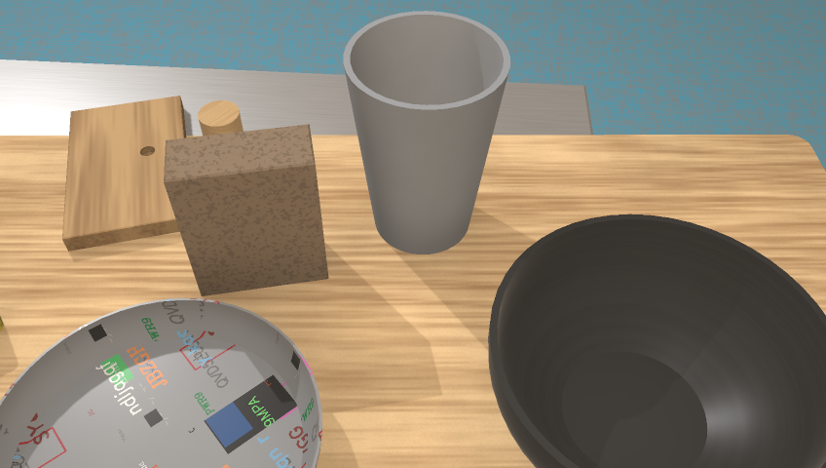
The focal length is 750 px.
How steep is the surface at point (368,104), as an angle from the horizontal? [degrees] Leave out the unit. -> 84
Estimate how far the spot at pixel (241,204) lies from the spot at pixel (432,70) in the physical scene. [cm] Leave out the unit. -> 11.5
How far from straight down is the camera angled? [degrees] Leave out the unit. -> 42
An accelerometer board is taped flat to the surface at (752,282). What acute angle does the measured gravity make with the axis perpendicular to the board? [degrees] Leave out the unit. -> 84
